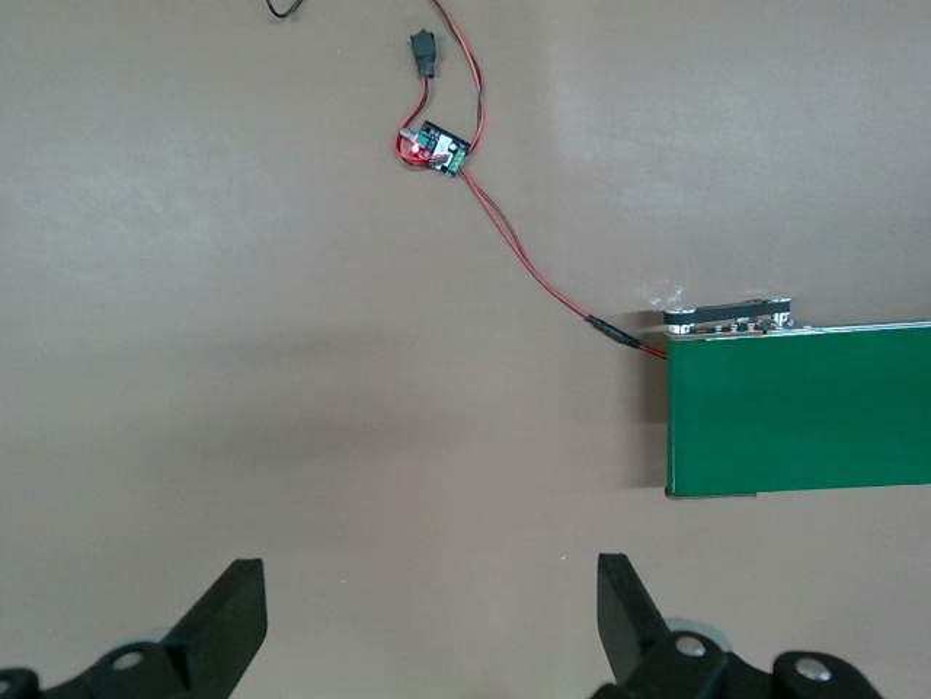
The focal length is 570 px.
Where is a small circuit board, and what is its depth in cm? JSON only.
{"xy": [438, 141], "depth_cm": 52.7}
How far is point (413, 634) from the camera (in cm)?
64.8
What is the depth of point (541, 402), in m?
0.585
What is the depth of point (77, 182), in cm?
56.0
